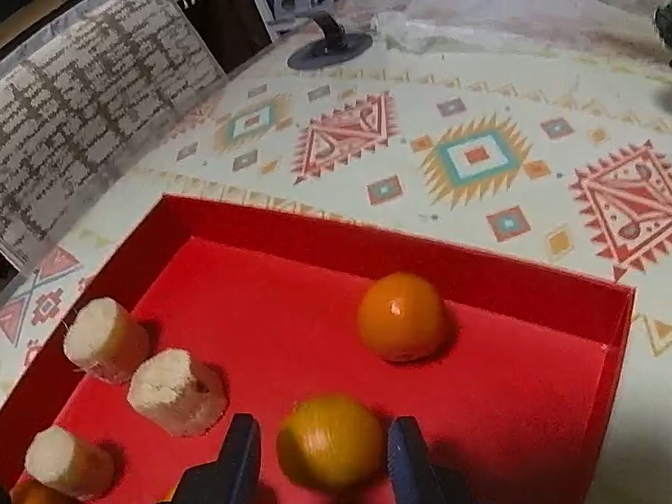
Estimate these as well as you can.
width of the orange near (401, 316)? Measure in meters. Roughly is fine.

A gripper closing on the orange near (401, 316) needs an opening of about 0.03 meters.

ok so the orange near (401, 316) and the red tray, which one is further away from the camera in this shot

For the orange near (401, 316) versus the red tray, the deeper object is the red tray.

